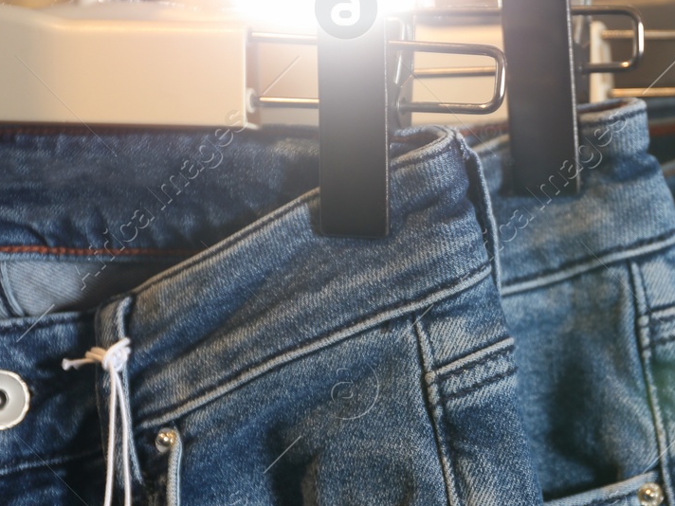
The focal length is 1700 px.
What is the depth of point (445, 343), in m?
0.449
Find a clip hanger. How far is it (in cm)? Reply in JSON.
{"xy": [544, 72], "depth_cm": 48.5}
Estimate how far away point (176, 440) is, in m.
0.466
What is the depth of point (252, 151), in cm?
48.6
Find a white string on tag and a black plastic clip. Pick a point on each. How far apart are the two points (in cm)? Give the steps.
White string on tag: at (124, 430), depth ≈ 46.6 cm
Black plastic clip: at (355, 133), depth ≈ 46.0 cm
Difference in the image plane ≈ 10.3 cm
Depth difference = 46.6 − 46.0 = 0.6 cm
Total distance = √(difference in the image plane² + depth difference²) = √(10.3² + 0.6²) = 10.3 cm
